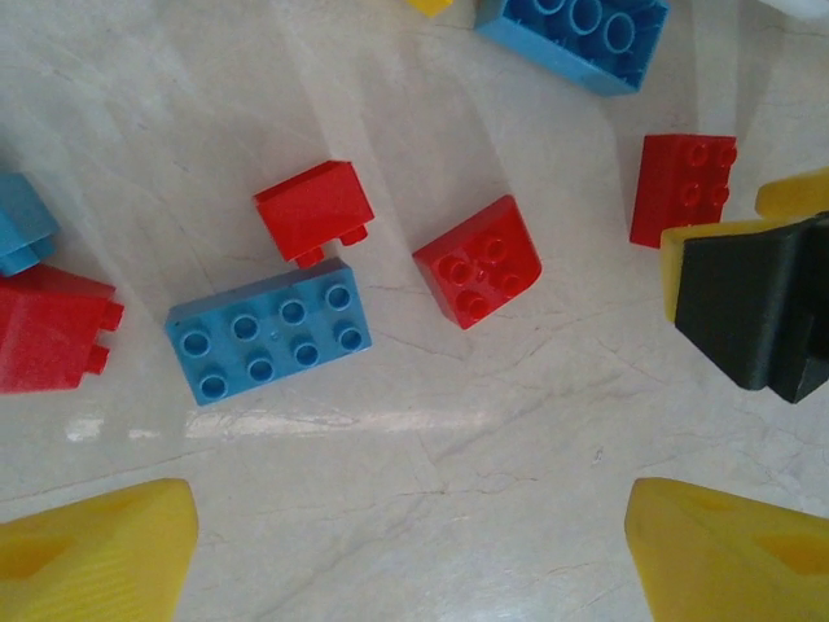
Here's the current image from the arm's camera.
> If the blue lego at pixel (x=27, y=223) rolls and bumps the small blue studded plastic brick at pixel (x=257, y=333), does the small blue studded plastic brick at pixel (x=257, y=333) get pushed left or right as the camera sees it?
right
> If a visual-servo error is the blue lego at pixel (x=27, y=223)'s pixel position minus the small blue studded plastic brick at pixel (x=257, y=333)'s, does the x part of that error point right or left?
left
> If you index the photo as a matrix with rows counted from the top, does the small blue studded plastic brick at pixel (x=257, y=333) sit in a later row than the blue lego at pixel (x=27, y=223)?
yes
